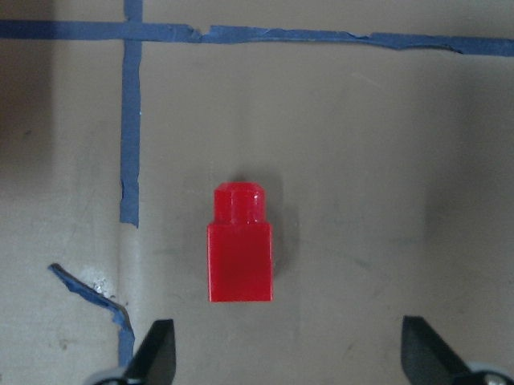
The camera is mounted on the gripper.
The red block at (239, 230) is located 0.048 m from the end effector's fingertips.
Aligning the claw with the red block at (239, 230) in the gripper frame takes 0.021 m to the left and 0.037 m up.
